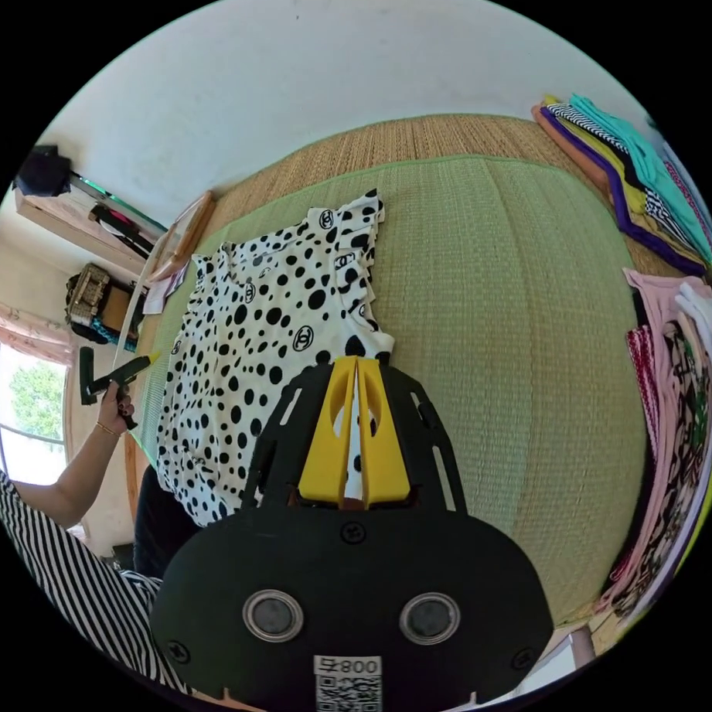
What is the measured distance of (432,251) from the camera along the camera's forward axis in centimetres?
23.0

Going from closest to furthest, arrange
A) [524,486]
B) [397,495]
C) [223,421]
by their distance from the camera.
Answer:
[397,495], [524,486], [223,421]

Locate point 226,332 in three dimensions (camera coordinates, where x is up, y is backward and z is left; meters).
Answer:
(0.043, -0.345, 0.233)

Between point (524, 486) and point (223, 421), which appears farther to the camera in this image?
point (223, 421)

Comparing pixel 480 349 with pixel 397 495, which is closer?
pixel 397 495

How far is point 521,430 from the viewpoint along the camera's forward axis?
15.2 cm

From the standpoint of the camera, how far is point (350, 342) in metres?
0.236

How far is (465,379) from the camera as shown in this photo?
0.185m

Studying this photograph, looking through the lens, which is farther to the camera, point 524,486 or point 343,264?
point 343,264

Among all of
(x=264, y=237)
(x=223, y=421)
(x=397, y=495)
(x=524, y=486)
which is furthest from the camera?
(x=264, y=237)

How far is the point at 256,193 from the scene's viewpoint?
45.9 centimetres

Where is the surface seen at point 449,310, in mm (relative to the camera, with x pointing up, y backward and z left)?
(47, -207, -96)

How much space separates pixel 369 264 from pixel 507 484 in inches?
11.00

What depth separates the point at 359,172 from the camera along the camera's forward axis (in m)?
0.318

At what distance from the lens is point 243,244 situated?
0.388m

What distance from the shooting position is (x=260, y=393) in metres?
0.273

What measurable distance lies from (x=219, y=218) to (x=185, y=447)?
2.130ft

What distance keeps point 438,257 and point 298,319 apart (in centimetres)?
19.2

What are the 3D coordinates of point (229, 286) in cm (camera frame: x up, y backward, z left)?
(13.7, -36.6, 24.5)

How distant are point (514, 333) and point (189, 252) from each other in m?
0.837

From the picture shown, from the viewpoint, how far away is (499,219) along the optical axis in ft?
0.660

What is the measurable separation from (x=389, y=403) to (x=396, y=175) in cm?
37.6

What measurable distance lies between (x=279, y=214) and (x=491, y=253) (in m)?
0.395
